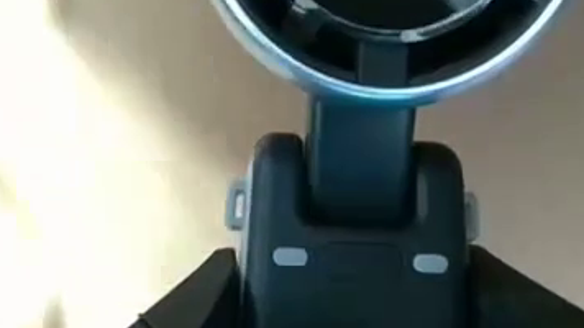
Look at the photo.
Camera distance of the surface at (282, 10)?
=> 85 mm
So how far is the surface at (214, 59) from the surface at (309, 56)?
=> 104 mm
Depth reading at the surface at (204, 273)?
=> 91 mm
Please tell me the depth of the surface at (214, 59) as seen from the camera.
=> 182 mm
